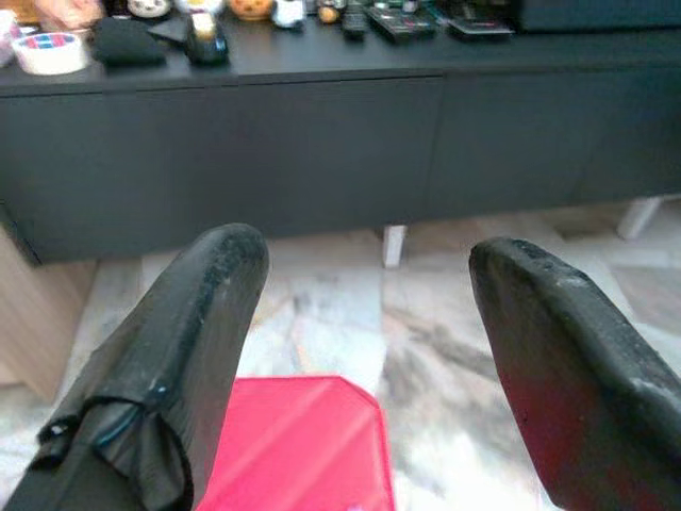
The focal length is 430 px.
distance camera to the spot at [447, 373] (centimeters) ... 93.1
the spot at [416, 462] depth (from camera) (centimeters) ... 79.4
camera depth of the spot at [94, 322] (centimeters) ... 100.7
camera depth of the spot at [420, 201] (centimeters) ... 92.0
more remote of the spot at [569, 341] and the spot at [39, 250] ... spot at [39, 250]
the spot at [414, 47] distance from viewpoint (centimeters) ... 79.6
